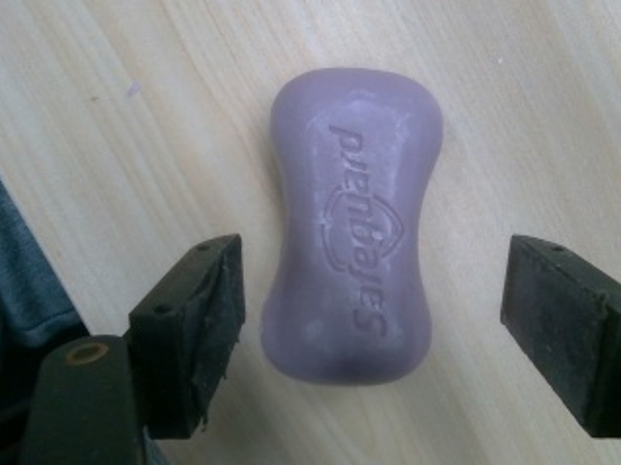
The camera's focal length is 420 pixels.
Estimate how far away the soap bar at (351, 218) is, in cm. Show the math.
Real size ≈ 9.1 cm
Opposite edges: (344, 384), (358, 69)
Apparent size = √((358 - 344)² + (384 - 69)²) = 315 px
Depth = focal length · real size / apparent size = 420 · 9.1 / 315 = 12.1 cm
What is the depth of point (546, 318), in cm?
8.5
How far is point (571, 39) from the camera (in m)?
0.152
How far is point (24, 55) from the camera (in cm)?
13.7
